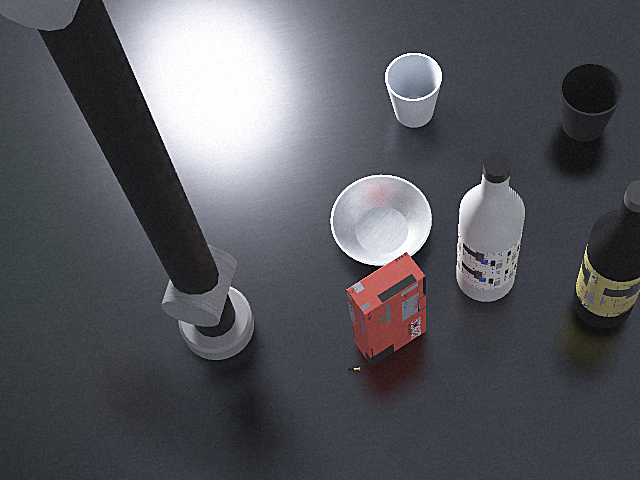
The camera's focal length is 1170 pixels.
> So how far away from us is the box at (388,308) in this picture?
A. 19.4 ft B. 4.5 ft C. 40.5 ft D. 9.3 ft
B
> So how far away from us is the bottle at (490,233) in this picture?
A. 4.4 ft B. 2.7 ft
A
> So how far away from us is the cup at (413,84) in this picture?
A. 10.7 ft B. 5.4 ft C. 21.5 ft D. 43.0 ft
B
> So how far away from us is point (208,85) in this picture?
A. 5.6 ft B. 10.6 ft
A
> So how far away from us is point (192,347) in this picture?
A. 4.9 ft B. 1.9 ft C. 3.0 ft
A
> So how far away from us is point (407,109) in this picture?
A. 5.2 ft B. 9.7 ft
A
